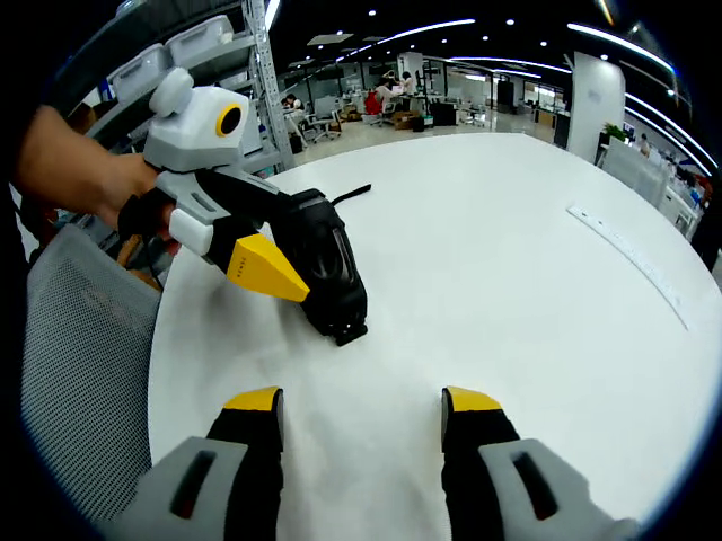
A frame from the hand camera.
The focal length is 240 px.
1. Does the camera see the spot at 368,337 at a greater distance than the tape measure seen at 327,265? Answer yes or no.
Yes
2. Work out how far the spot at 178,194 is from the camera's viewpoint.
About 4.2 inches
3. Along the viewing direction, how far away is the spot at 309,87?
About 167.0 inches
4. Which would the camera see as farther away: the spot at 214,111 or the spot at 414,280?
The spot at 414,280
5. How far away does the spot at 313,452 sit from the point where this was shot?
About 4.4 inches
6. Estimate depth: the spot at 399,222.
About 10.4 inches
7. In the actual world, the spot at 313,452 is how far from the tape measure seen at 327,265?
About 4.6 inches
